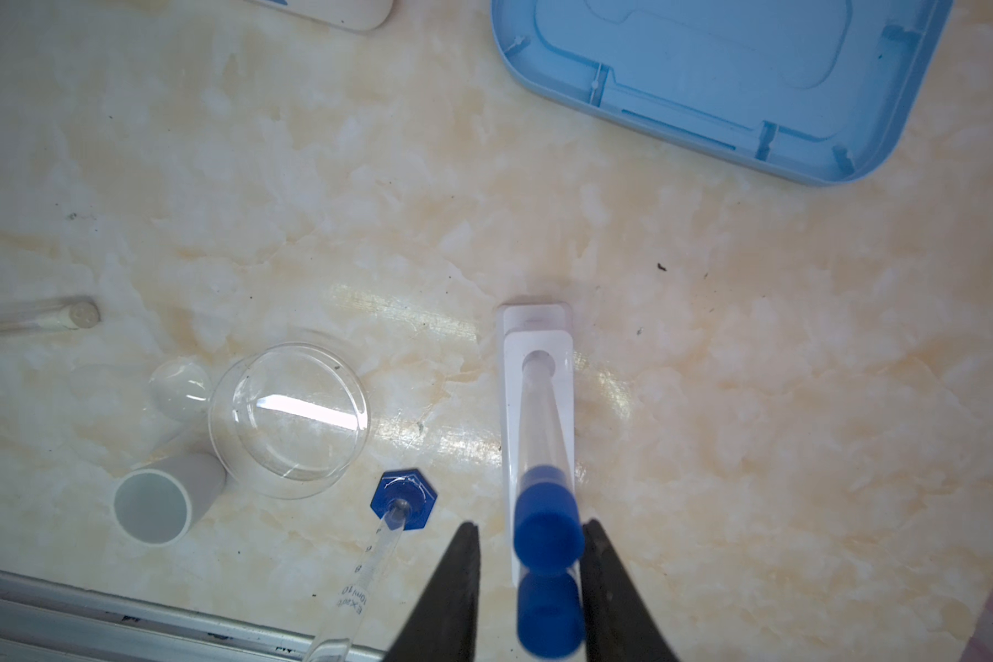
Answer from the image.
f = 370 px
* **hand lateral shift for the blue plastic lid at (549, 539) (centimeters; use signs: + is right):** +0.6
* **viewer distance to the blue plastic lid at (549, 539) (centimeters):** 7.6
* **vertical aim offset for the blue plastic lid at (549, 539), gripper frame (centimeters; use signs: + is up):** +1.8
